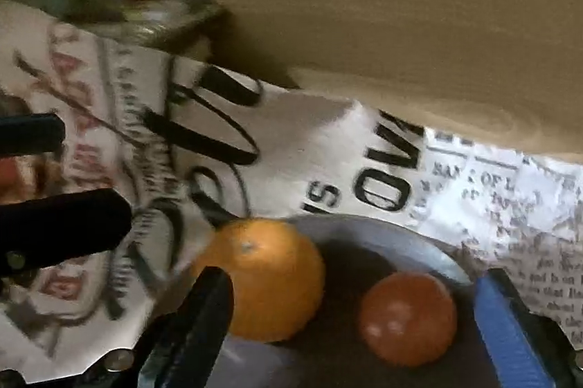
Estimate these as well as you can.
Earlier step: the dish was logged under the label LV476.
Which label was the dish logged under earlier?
The dish was logged under the label LV476.
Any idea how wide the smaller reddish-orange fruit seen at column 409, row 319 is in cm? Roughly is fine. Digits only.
5
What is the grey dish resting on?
The grey dish is on a sheet of cloth or paper printed with lettering.
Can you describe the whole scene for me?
A round grey dish holds a larger orange fruit and a smaller reddish round item that looks like a tomato. The dish rests on cloth or paper printed with newspaper-style lettering, with a plain tan surface behind it. Dark gripper parts reach in from the left and the bottom, and a blue-and-black part is at the lower right.
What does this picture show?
It shows a robot's gripper close to a grey dish with two round, fruit-like items in it, set on a surface printed with text.
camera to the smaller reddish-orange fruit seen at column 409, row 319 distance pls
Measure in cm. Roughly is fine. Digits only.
18
